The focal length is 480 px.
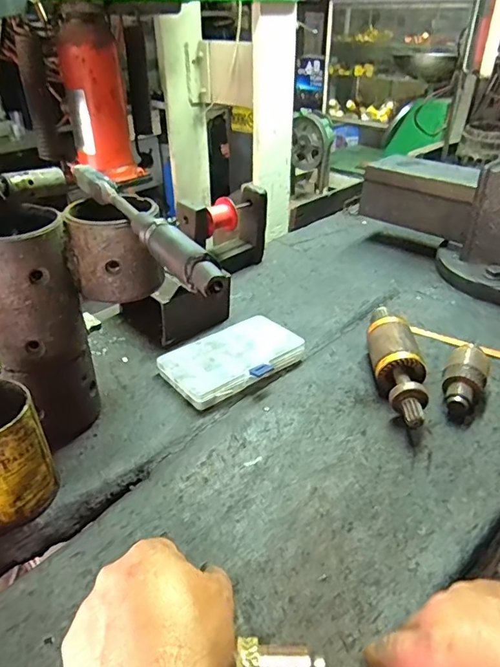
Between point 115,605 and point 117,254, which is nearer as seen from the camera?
point 115,605

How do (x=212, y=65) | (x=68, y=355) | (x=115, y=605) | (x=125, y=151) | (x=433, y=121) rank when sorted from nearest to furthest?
(x=115, y=605)
(x=68, y=355)
(x=125, y=151)
(x=212, y=65)
(x=433, y=121)

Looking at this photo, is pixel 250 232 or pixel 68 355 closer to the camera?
pixel 68 355

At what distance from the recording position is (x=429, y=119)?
143.7 cm

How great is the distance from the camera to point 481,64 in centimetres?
100.6

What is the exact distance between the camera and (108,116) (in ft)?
2.843

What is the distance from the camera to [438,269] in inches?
33.58

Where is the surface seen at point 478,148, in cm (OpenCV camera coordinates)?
(53.1, -43.1, 112.8)

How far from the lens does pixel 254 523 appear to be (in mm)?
459

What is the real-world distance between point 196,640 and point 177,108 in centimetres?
116.2

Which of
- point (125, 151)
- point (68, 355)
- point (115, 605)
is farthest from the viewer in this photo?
point (125, 151)

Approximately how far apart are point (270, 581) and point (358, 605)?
2.92 inches

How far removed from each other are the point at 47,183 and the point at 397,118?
140.8 centimetres

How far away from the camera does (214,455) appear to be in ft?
1.687

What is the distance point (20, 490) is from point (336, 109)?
1921mm

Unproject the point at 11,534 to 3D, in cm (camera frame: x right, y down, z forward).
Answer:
(-21.6, 18.2, 44.0)

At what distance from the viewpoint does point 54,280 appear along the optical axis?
442 millimetres

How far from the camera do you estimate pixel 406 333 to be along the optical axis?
603 mm

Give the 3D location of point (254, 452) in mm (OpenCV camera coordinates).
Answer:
(5, 128, 521)

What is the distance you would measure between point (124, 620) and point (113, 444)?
245 millimetres

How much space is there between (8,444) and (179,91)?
1.019 m

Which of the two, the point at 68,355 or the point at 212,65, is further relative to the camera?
the point at 212,65

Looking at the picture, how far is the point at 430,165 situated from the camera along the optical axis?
2.948ft
